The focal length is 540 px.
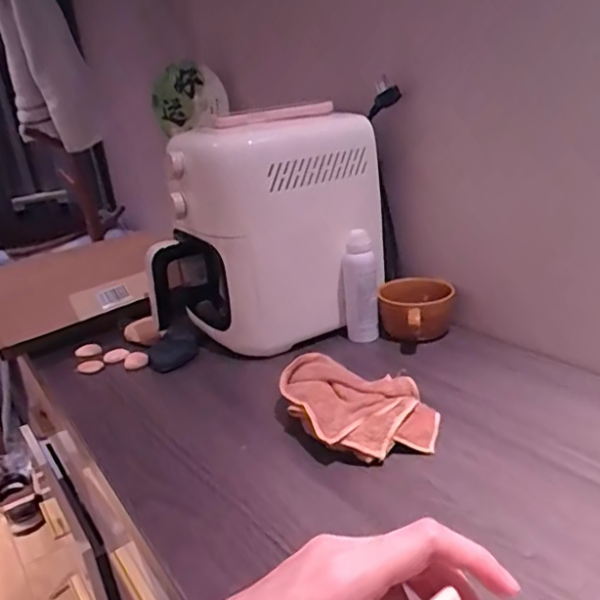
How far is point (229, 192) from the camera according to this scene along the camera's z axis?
0.661 meters

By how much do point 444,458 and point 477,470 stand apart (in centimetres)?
3.1

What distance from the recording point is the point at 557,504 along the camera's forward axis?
0.452 metres

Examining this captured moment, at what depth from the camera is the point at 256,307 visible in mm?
727

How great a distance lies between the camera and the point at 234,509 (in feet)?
1.568

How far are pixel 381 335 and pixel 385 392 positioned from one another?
18.0 centimetres

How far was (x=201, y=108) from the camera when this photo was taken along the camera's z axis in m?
1.026

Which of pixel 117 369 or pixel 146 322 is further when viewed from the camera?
pixel 146 322

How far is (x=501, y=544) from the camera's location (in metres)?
0.414

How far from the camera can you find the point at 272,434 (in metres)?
0.571

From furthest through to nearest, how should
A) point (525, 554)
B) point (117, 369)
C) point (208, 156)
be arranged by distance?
point (117, 369)
point (208, 156)
point (525, 554)

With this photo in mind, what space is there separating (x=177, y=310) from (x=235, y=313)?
16.1 cm

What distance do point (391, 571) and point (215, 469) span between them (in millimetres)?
336

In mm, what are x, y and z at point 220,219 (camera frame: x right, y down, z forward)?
(-100, -101, 683)

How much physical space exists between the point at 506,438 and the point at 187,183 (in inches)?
18.93

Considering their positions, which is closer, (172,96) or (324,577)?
(324,577)

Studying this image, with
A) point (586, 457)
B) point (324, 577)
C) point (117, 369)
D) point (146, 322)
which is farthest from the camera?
point (146, 322)

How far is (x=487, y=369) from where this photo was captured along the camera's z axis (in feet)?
2.164

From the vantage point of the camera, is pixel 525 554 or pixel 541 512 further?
pixel 541 512

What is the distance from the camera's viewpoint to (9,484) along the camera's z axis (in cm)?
150.8

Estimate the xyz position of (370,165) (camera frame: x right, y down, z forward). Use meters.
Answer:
(0.094, -0.179, 0.724)

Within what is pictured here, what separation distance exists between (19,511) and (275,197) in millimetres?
1289

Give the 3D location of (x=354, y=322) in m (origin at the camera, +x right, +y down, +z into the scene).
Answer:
(0.075, 0.032, 0.749)
